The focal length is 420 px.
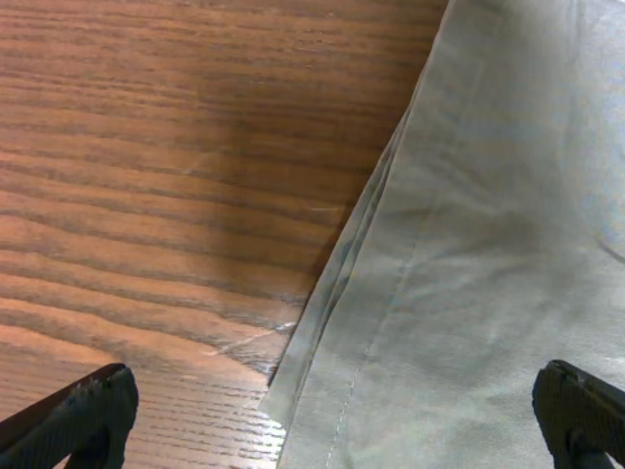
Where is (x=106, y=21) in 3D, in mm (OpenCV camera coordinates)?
(-81, -84, 170)

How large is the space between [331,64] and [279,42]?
0.072ft

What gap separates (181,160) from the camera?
0.547ft

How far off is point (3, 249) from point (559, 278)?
217 millimetres

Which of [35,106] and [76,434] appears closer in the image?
[76,434]

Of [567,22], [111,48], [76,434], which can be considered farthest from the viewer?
[111,48]

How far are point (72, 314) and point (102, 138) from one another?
0.232 feet

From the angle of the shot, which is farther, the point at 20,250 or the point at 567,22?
the point at 20,250

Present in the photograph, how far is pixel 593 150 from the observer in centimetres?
14.8

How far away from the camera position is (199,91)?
0.17m

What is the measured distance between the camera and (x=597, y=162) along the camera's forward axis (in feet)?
0.48

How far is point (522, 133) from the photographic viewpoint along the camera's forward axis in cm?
15.1

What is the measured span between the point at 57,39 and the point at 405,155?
0.14 meters

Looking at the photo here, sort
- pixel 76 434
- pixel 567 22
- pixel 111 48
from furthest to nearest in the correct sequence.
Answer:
pixel 111 48, pixel 567 22, pixel 76 434

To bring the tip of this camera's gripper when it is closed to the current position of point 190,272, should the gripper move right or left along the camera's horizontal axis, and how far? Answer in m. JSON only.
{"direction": "left", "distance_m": 0.052}

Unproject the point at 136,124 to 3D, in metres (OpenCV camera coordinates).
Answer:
(-0.069, -0.043, 0.169)

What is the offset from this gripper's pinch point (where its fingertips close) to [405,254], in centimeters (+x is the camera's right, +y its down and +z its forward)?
(3.0, -2.6, 6.2)

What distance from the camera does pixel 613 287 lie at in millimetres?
147

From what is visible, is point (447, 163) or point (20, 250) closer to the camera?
point (447, 163)

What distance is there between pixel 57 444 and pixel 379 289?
110 millimetres

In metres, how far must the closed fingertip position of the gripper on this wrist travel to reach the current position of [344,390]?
0.07

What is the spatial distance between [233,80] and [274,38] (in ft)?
0.07

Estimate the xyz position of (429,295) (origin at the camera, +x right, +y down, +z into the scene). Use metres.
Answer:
(0.044, 0.023, 0.156)

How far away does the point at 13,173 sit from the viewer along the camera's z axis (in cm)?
17.5

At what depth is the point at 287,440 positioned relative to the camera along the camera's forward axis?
6.42 inches

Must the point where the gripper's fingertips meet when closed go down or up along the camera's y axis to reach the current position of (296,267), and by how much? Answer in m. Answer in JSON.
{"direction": "up", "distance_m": 0.021}

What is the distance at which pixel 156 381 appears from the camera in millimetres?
169
